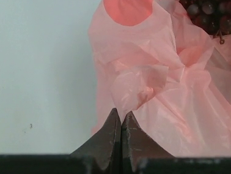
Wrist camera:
1. depth from camera for point (71, 37)
[meters]
0.438
2. What's the distance to point (30, 18) from the camera position? [meters]
0.473
3. How far off is point (46, 125) from whoever took this picture? [meters]
0.395
